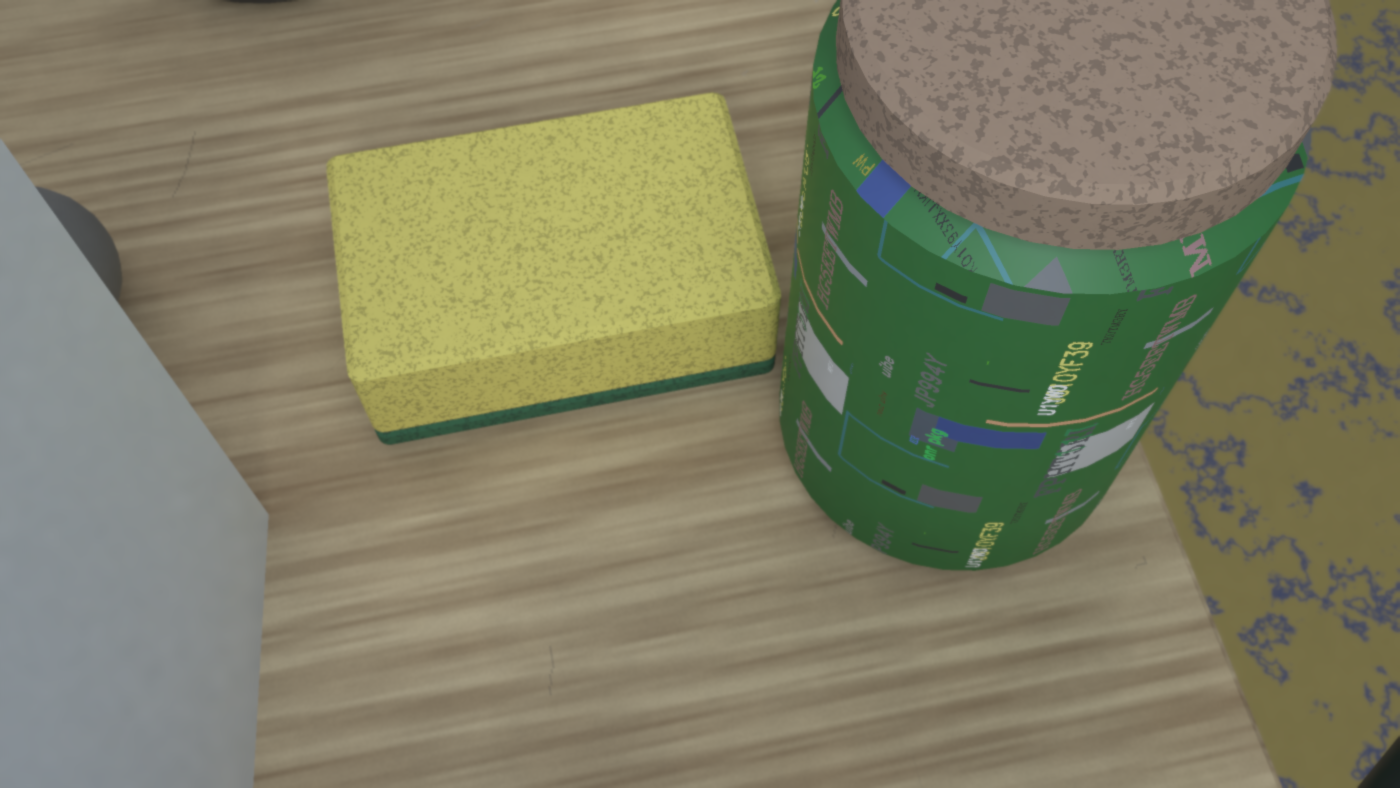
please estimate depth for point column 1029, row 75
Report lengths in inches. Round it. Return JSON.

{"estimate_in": 8}

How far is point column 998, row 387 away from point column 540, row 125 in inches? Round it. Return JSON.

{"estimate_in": 6}

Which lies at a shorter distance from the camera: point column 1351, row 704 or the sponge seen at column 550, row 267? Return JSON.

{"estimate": "sponge seen at column 550, row 267"}

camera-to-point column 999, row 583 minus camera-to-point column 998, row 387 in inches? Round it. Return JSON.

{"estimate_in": 3}

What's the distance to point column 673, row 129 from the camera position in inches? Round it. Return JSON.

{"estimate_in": 13}

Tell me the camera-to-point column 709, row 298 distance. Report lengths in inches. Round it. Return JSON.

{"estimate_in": 12}

